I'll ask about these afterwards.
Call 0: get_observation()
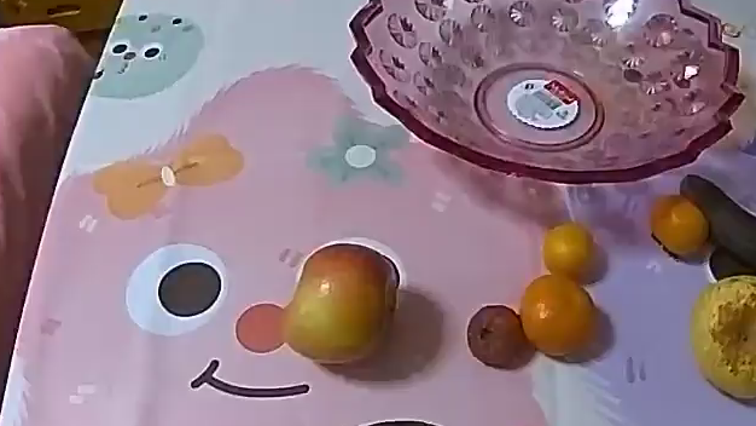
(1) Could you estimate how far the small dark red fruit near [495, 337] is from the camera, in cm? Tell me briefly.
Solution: Around 41.5 centimetres.
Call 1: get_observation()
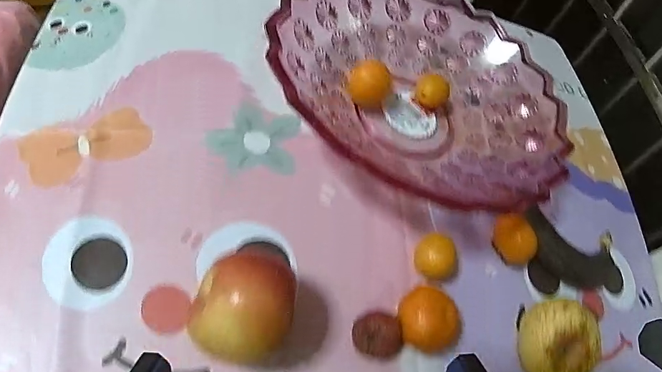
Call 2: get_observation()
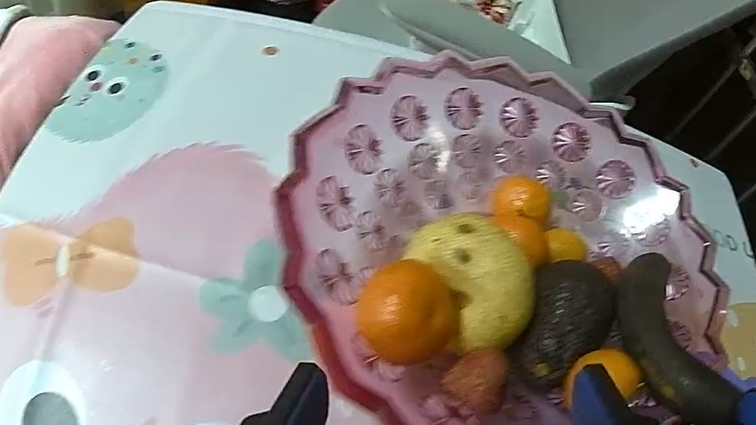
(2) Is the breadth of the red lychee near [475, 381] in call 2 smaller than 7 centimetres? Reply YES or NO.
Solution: YES.
